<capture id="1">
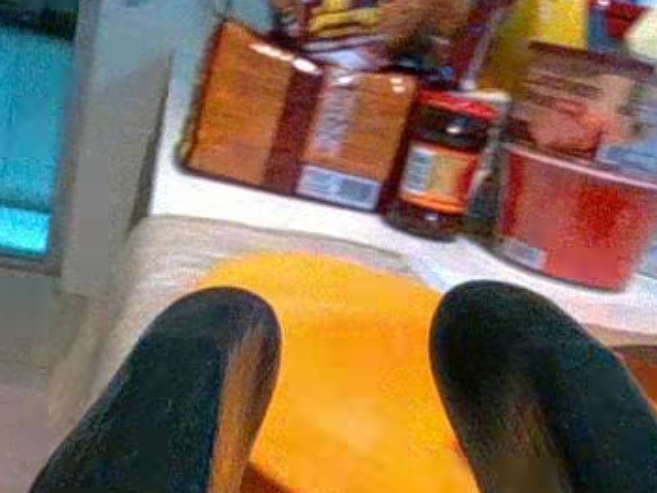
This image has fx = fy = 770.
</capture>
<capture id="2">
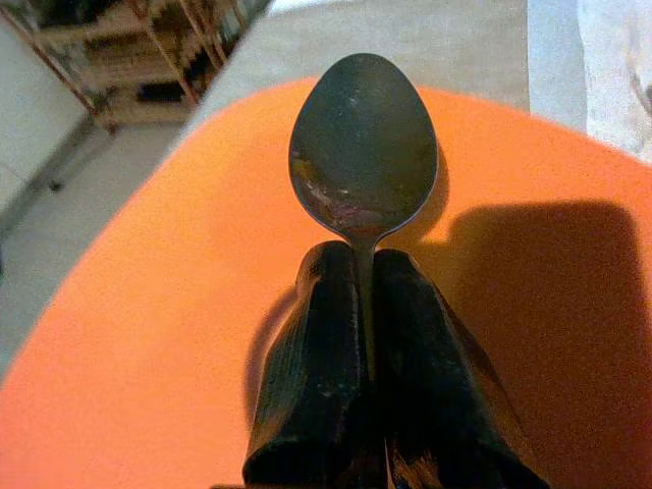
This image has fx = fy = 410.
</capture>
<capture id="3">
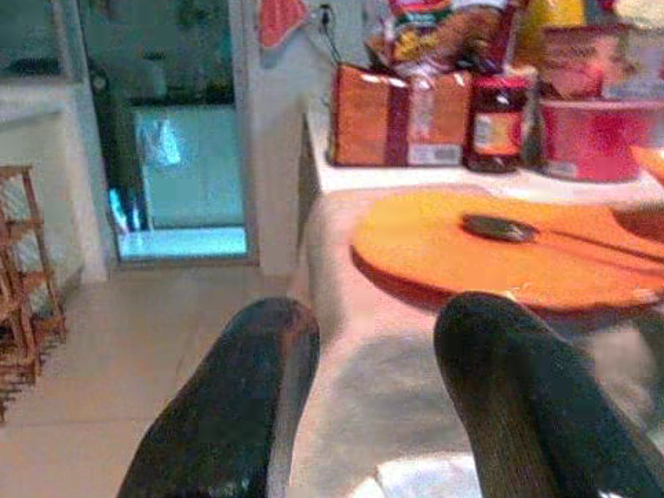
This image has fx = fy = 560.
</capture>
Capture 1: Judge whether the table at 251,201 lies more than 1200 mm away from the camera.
nope
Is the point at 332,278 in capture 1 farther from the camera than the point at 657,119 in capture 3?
nope
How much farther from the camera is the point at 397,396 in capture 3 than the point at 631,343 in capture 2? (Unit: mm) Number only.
194
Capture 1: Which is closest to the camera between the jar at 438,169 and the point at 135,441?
point at 135,441
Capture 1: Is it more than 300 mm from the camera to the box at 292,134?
yep
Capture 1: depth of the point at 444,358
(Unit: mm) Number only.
98
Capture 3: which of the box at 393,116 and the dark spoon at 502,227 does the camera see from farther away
box
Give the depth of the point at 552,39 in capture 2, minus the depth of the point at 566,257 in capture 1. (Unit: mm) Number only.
-333
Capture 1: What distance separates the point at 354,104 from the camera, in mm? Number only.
589
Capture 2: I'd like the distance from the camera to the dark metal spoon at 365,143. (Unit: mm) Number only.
115
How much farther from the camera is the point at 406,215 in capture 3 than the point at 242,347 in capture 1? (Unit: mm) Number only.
339
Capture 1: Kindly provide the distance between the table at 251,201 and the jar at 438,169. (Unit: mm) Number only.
140
